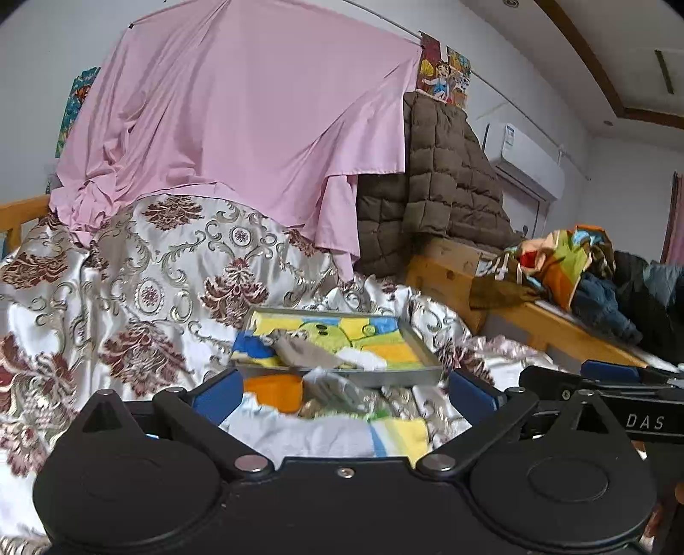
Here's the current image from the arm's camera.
- closer to camera (the spot at pixel [207, 442] vs the spot at pixel [462, 137]): spot at pixel [207, 442]
- depth diff the spot at pixel [383, 76] - the spot at pixel [235, 475] (inches): 43.7
- farther target (the spot at pixel [515, 320], the spot at pixel [91, 389]): spot at pixel [515, 320]
- Euclidean the spot at pixel [235, 475]–the spot at pixel [91, 389] (inches): 14.4
- depth to the spot at pixel [466, 46] (inches): 52.4
